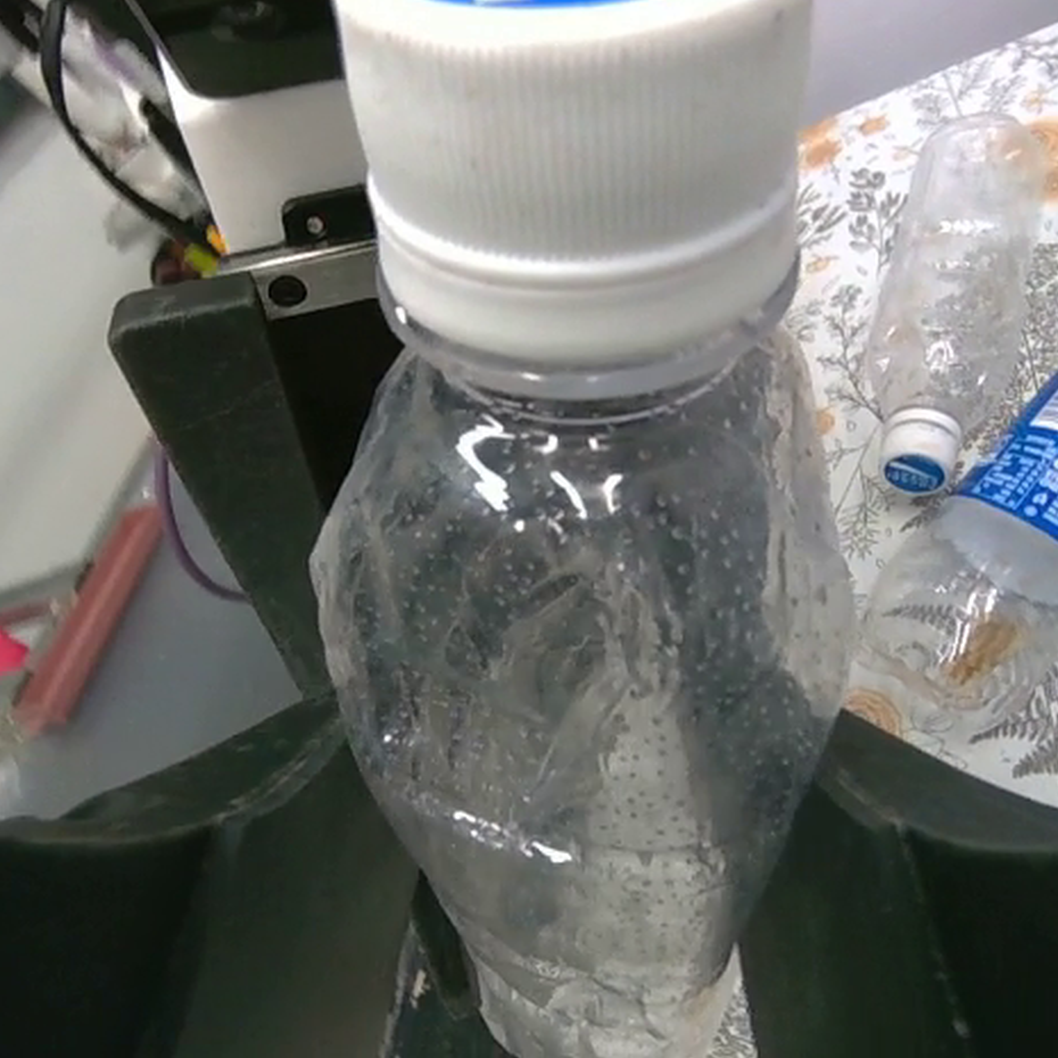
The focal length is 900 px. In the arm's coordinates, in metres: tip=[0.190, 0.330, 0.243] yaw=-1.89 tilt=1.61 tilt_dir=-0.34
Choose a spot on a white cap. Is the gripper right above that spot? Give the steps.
White cap: pixel (579, 135)
Spot straight below the gripper: (903, 988)
Offset right in the image ~ 0.049 m (as if seen from straight overhead; perspective puts the point's pixel left of the landing spot)
Offset up in the image ~ -0.034 m (as if seen from straight overhead; perspective puts the point's pixel above the landing spot)
Image right, in the arm's axes = (cos(yaw), sin(yaw)) = (cos(-1.89), sin(-1.89)) = (-0.314, -0.949)
Image up, in the arm's axes = (-sin(yaw), cos(yaw)) = (0.949, -0.314)
Move = offset right * image right + offset up * image up = 0.049 * (-0.314, -0.949) + (-0.034) * (0.949, -0.314) = (-0.048, -0.036) m
Goal = tip + move = (0.190, 0.330) + (-0.048, -0.036) = (0.142, 0.294) m
Distance to move = sqrt((-0.048)**2 + (-0.036)**2) = 0.060 m
Lined up (within 0.02 m)? 0.060 >= 0.02, so no
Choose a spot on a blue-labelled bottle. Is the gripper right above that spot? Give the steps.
Blue-labelled bottle: pixel (981, 597)
Spot straight below the gripper: (903, 988)
Offset right in the image ~ 0.065 m
Offset up in the image ~ 0.130 m
Image right, in the arm's axes = (cos(yaw), sin(yaw)) = (cos(-1.89), sin(-1.89)) = (-0.314, -0.949)
Image up, in the arm's axes = (-sin(yaw), cos(yaw)) = (0.949, -0.314)
Move = offset right * image right + offset up * image up = 0.065 * (-0.314, -0.949) + 0.130 * (0.949, -0.314) = (0.103, -0.103) m
Goal = tip + move = (0.190, 0.330) + (0.103, -0.103) = (0.293, 0.227) m
Distance to move = sqrt(0.103**2 + (-0.103)**2) = 0.146 m
Lined up (within 0.02 m)? 0.146 >= 0.02, so no
